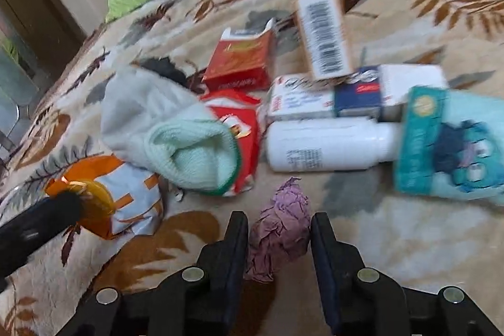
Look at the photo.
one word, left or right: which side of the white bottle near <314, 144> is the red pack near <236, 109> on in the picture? left
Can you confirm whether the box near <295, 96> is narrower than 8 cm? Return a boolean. True
